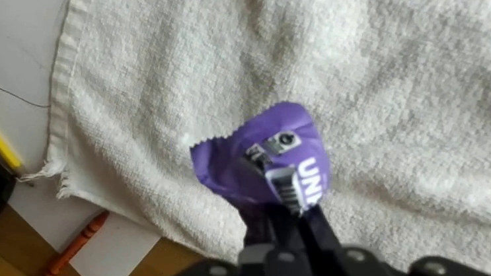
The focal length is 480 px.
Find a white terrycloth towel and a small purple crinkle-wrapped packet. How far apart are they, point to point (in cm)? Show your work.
White terrycloth towel: pixel (442, 40), depth ≈ 22.5 cm
Small purple crinkle-wrapped packet: pixel (263, 166), depth ≈ 15.0 cm
Gap in the image plane ≈ 10.9 cm
Depth gap = 22.5 - 15.0 = 7.5 cm
Distance = √(gap in the image plane² + depth gap²) = √(10.9² + 7.5²) = 13.2 cm
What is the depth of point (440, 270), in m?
0.118
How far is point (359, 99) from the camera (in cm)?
24.6
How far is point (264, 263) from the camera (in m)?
0.125
